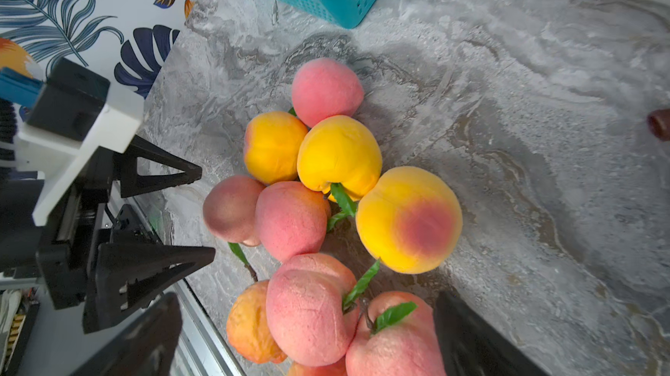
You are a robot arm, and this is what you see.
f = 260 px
Would you say the green leaf near column 366, row 278 is less than 0.064 metres from the gripper's fingertips? No.
How much more must the gripper move forward for its fingers to be level with the yellow peach near column 409, row 211? Approximately 0.086 metres.
Left of the end effector or right of it, where's the yellow peach near column 409, row 211? Right.
